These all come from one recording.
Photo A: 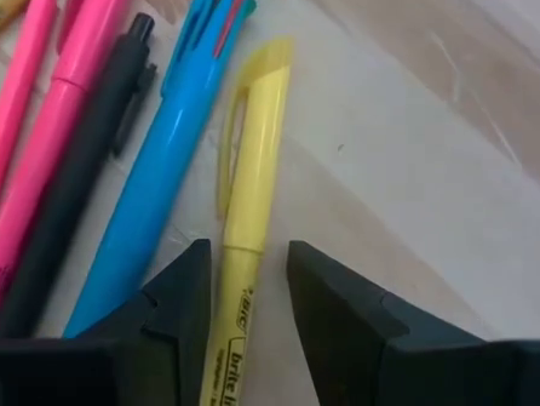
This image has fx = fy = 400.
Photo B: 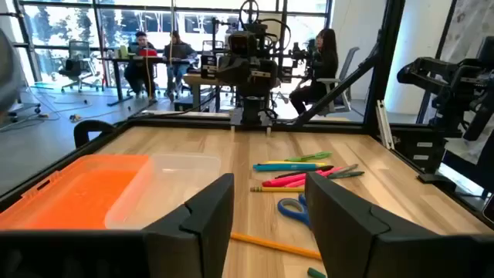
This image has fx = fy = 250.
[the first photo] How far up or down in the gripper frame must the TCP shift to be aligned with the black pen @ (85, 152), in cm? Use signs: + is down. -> -2.9
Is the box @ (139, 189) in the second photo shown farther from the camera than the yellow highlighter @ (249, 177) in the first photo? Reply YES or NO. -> YES.
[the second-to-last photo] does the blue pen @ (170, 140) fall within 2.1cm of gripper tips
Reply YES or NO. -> NO.
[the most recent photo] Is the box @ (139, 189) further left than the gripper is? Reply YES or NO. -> YES.
